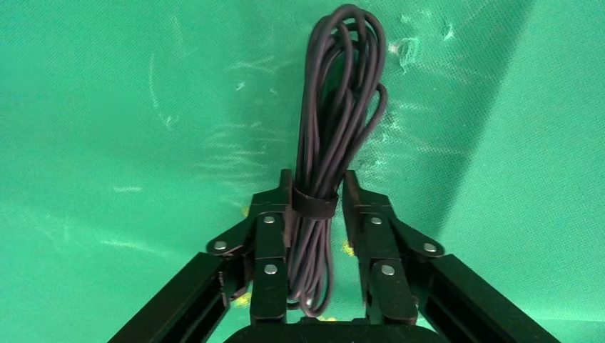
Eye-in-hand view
**How far away does the green cloth seen at 106,108 sit from the point where this was shot? Tell me briefly.**
About 18.6 centimetres from the camera.

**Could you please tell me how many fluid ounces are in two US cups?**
16 US fluid ounces

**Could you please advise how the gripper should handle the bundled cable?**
Grip it gently around the strapped middle so the loops stay together and the cable isn't crushed.

**Determine the distance from the spot at 249,123 to the green cloth seen at 106,108. Tell me briefly.**
About 8.8 centimetres apart.

**Roughly how far is the spot at 153,307 from the spot at 36,133 in the actual scene? Tell me briefly.**
The distance is about 18.4 centimetres.

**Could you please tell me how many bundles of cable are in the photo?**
There is one bundle of cable.

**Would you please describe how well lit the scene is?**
The scene is brightly lit, with a somewhat darker shaded area toward the upper right.

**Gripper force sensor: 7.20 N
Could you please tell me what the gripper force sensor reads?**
7.20 N

